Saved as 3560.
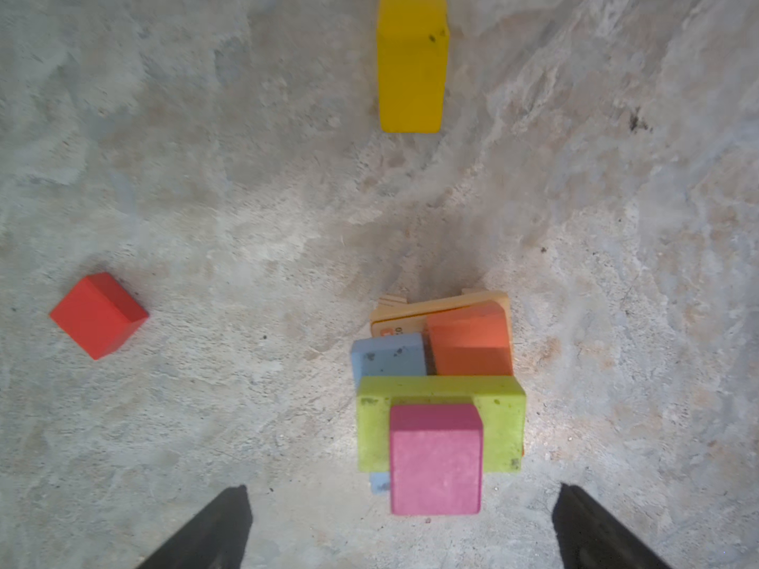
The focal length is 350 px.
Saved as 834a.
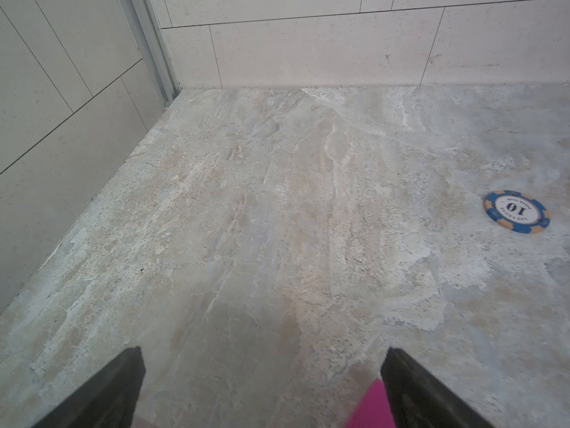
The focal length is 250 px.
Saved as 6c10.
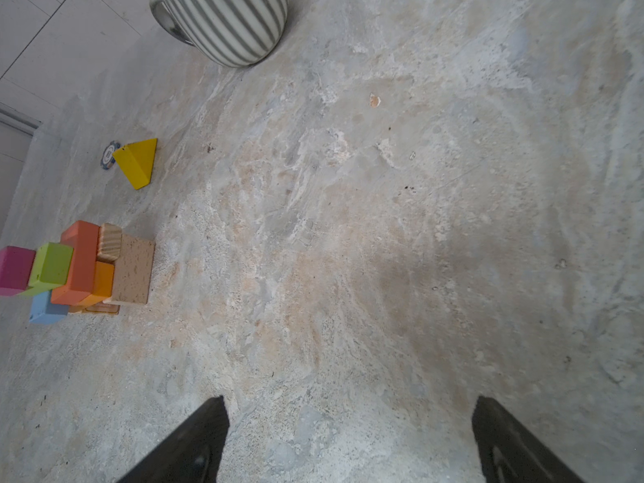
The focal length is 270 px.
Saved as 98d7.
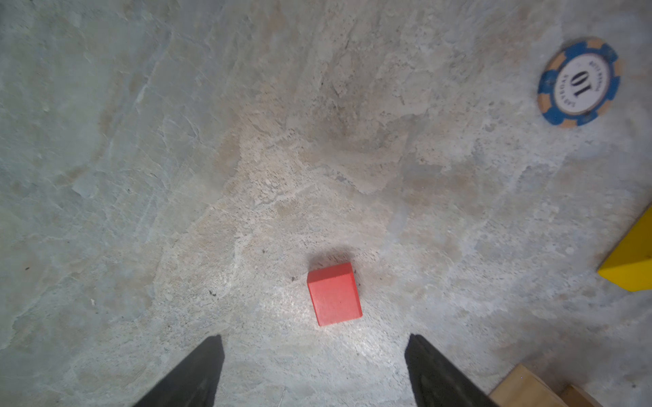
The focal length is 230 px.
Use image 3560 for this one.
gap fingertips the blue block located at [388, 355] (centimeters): 5
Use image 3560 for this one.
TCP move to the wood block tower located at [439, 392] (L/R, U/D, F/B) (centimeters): 1 to the right / 0 up / 4 forward
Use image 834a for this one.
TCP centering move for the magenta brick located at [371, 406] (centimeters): 6 to the right / 5 down
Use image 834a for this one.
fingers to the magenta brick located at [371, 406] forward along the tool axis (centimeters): 1
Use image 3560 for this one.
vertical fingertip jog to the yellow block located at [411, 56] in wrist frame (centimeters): 11 up
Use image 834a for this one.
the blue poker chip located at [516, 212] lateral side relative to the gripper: right
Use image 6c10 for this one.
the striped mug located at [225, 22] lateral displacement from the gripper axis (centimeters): 9 to the left
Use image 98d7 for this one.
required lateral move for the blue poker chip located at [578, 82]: right
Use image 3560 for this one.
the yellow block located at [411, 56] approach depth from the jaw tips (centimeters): 11
